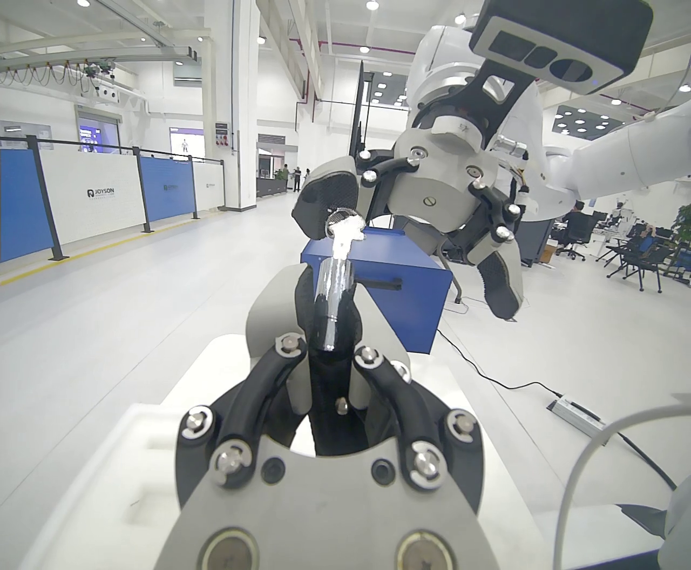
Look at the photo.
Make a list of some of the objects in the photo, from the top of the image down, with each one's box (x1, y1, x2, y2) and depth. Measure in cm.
- white barrier panel: [40, 145, 145, 244], 284.9 cm
- blue barrier panel: [140, 157, 195, 221], 410.0 cm
- white barrier panel: [193, 162, 225, 211], 518.2 cm
- black office chair: [555, 214, 599, 261], 529.1 cm
- blue metal box: [301, 227, 452, 354], 69.1 cm
- white power strip: [547, 396, 607, 438], 129.4 cm
- white plastic tray: [20, 404, 185, 570], 26.9 cm

